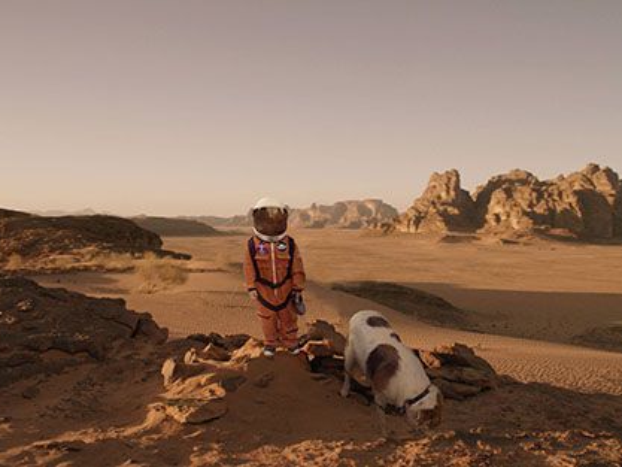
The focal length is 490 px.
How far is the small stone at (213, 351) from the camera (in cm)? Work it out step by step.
Endpoints: (202, 348), (229, 359)
Actual size: about 33.8 cm
Size in pixels = sqrt((229 - 202)^2 + (359 - 348)^2) = 29 px
Distance = focal length * actual size / size in pixels = 490 * 33.8 / 29 = 571.1 cm
